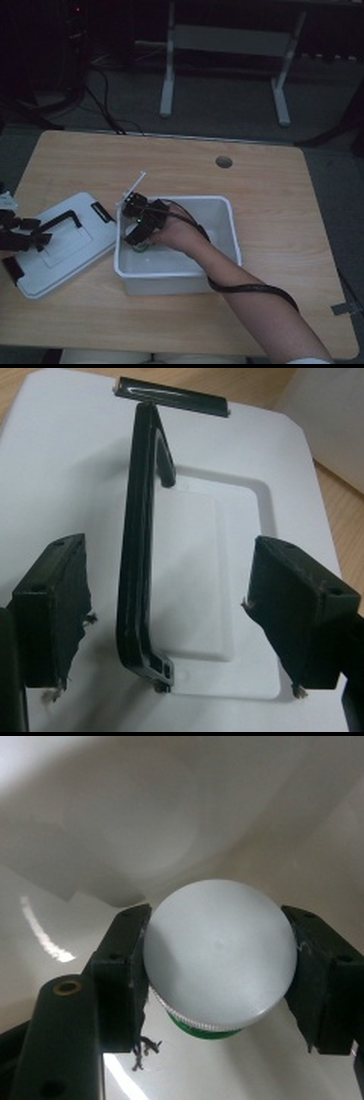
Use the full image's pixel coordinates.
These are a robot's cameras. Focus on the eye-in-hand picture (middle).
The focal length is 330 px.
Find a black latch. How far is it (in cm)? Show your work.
Pixel: (172, 396)
Opposite edges: (116, 386), (228, 408)
Size in pixels = sqrt((228 - 116)^2 + (408 - 386)^2) = 114 px
Physical size ≈ 6.7 cm
Distance from the camera = focal length * physical size / size in pixels = 330 * 6.7 / 114 = 19.4 cm
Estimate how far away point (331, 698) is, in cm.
10.9
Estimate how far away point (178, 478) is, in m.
0.17
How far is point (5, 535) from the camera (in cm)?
13.8
